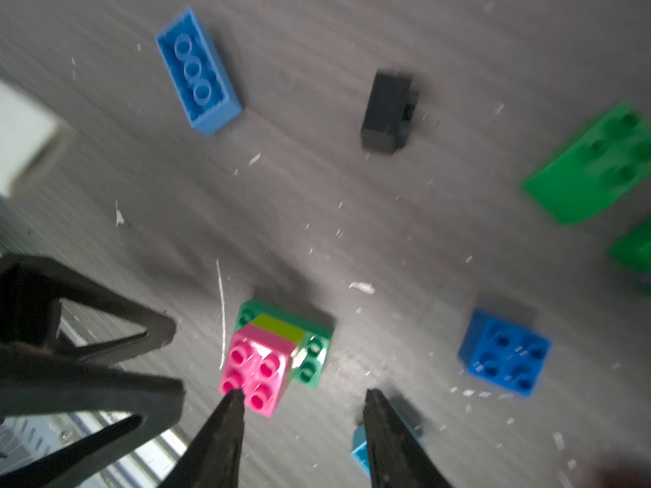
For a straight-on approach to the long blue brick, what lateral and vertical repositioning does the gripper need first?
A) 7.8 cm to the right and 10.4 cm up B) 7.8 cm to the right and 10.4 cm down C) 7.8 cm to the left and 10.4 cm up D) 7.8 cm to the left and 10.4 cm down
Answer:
C) 7.8 cm to the left and 10.4 cm up
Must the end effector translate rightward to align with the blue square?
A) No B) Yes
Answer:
B) Yes
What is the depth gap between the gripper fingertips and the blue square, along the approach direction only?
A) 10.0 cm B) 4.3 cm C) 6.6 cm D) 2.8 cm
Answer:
B) 4.3 cm
